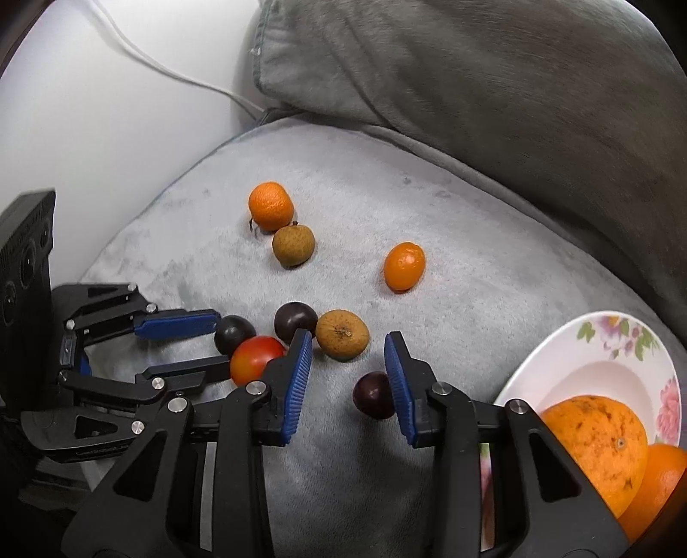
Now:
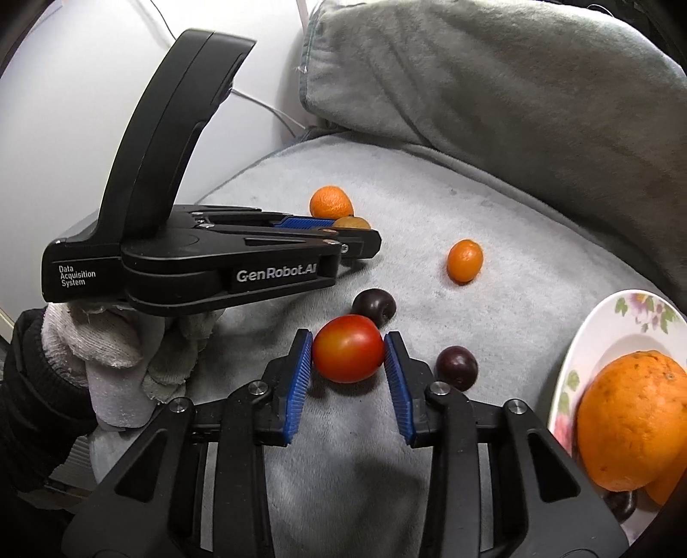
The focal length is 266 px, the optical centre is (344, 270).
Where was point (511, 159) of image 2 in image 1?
[476, 143]
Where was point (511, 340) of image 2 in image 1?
[446, 359]
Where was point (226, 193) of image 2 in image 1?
[182, 187]
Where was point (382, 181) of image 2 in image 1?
[331, 169]
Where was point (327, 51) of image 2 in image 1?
[282, 30]
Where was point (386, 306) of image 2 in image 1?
[304, 321]
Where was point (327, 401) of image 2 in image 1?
hidden
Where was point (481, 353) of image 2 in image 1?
hidden
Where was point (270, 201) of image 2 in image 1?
[220, 196]
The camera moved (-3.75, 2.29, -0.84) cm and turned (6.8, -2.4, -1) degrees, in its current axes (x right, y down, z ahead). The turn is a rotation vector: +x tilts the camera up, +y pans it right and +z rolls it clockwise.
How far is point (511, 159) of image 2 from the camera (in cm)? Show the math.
Match in image 1: (476, 143)
Lens distortion: too large to triangulate
Estimated depth ≈ 19.6 cm
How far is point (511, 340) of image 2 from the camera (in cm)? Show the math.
Match in image 1: (446, 359)
Lens distortion: too large to triangulate
Estimated depth ≈ 12.7 cm
